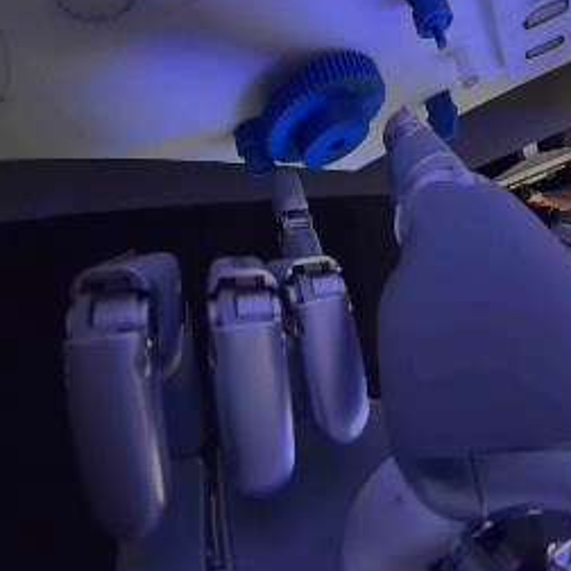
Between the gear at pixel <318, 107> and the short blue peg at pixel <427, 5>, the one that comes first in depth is the short blue peg.
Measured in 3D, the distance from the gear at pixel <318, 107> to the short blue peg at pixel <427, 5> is 6 centimetres.
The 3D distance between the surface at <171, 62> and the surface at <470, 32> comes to 13 centimetres.
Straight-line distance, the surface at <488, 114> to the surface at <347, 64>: 21 centimetres.
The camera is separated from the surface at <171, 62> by 9 centimetres.
